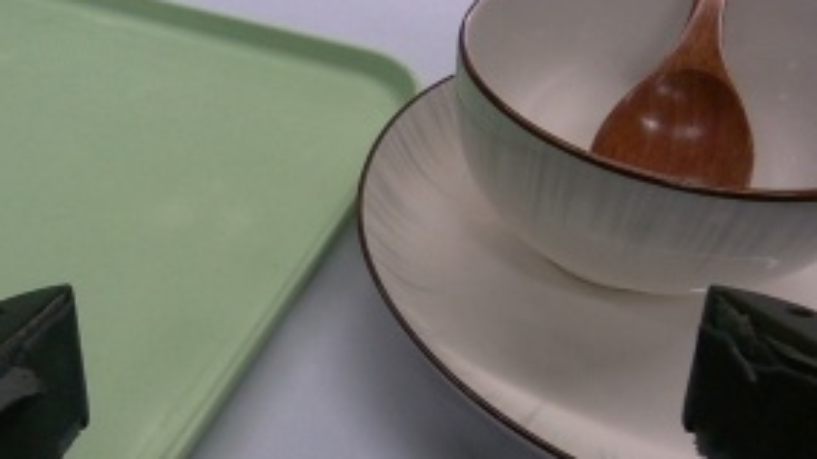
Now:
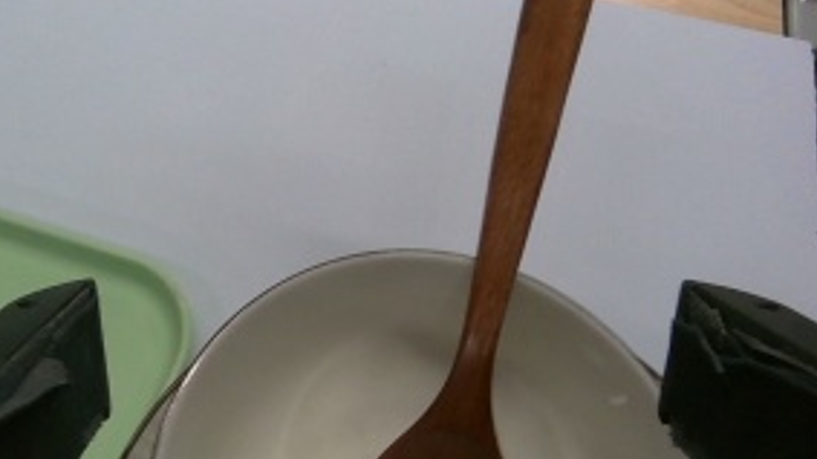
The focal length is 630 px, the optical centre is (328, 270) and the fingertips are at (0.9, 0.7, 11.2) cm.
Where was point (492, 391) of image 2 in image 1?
[719, 35]
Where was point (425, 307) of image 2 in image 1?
[649, 13]
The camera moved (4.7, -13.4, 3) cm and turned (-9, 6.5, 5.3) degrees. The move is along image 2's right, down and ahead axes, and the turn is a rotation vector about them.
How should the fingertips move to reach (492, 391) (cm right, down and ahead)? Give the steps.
Match in image 1: (719, 35)
Lens distortion: small
With the camera's turn undone = (719, 35) rotated by (9, -6.5, -5.3) degrees = (624, -100)
Disparity in y = -100 - 391 = -491 px
Pixels from centre = -100 - 270 = -370 px
Depth = (focal length * move down - pixels from centre * move ahead) / disparity = (630 * (-13.4) - (-370) * 3) / (-491) = (-8442 - (-1110)) / (-491) = -7332 / (-491) = 14.9 cm
Right of the camera = (x - centre x) * depth / focal length = (492 - 328) * 14.9 / 630 = 3.9 cm
Down from the camera = (y - centre y) * depth / focal length = (391 - 270) * 14.9 / 630 = 2.9 cm
From the fingertips = (right, down, depth) - fingertips = (3.9, 2.9, 14.9) - (0.9, 0.7, 11.2) = (3.0, 2.2, 3.7) cm
If I closed now, would that point be between the fingertips? no
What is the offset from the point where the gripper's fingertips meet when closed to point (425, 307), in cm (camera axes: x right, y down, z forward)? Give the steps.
Match in image 1: (649, 13)
Lens distortion: small
With the camera's turn undone = (649, 13) rotated by (9, -6.5, -5.3) degrees = (556, -122)
Disparity in y = -122 - 307 = -429 px
Pixels from centre = -122 - 270 = -392 px
Depth = (focal length * move down - pixels from centre * move ahead) / disparity = (630 * (-13.4) - (-392) * 3) / (-429) = (-8442 - (-1176)) / (-429) = -7266 / (-429) = 16.9 cm
Right of the camera = (x - centre x) * depth / focal length = (425 - 328) * 16.9 / 630 = 2.6 cm
Down from the camera = (y - centre y) * depth / focal length = (307 - 270) * 16.9 / 630 = 1.0 cm
From the fingertips = (right, down, depth) - fingertips = (2.6, 1.0, 16.9) - (0.9, 0.7, 11.2) = (1.7, 0.3, 5.7) cm
If I closed now, would that point be between the fingertips? no
